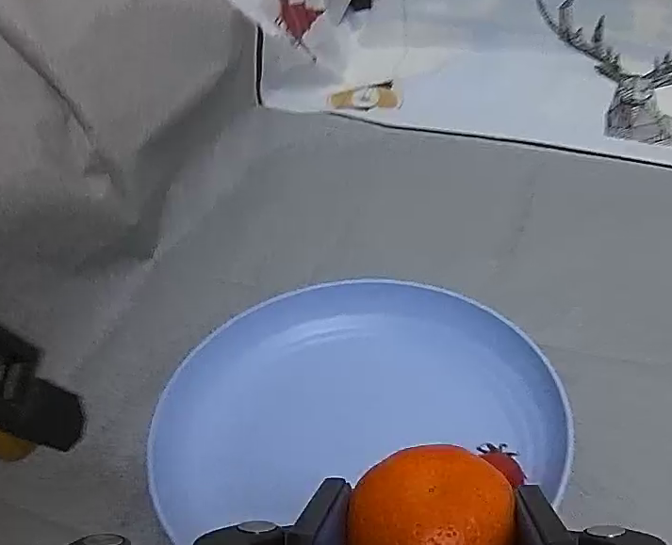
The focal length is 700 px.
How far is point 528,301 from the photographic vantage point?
1.307ft

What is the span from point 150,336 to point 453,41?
41.5 centimetres

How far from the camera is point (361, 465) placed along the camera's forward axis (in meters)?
0.32

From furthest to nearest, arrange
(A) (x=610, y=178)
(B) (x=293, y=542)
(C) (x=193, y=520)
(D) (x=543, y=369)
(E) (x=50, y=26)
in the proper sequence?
(A) (x=610, y=178), (E) (x=50, y=26), (D) (x=543, y=369), (C) (x=193, y=520), (B) (x=293, y=542)

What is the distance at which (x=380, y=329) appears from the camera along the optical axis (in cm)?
37.9

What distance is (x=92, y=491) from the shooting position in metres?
0.33

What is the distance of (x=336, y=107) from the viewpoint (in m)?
0.60

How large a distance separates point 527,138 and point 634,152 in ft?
0.28

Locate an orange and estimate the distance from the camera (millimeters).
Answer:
(430, 528), 113 millimeters

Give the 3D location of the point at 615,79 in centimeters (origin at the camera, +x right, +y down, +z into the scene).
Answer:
(24.4, -17.8, 58.0)

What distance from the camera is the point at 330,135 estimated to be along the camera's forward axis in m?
0.57

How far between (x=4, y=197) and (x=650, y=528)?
36.6cm

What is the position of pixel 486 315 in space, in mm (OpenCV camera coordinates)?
(77, 22, 356)

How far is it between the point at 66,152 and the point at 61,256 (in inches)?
2.42

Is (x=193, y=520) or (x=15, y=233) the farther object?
(x=15, y=233)

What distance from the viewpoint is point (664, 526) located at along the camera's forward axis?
0.27 metres

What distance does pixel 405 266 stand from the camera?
1.431ft

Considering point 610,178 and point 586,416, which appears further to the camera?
point 610,178
